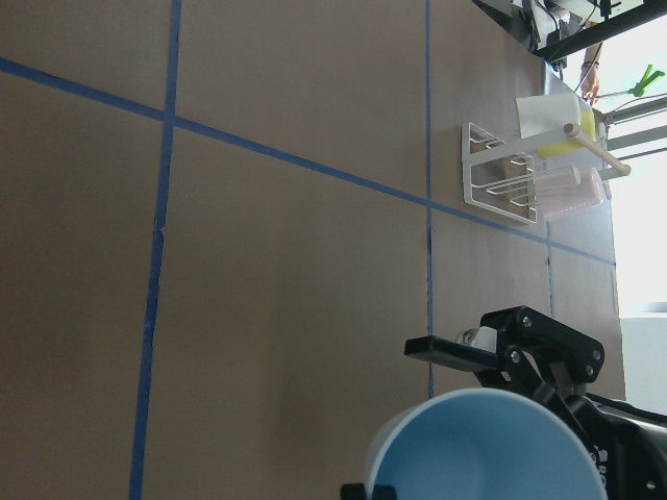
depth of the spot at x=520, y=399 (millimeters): 222
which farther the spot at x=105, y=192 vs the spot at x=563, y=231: spot at x=563, y=231
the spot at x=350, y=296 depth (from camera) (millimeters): 572
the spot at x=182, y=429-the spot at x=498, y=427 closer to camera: spot at x=498, y=427
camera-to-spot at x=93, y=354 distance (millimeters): 373
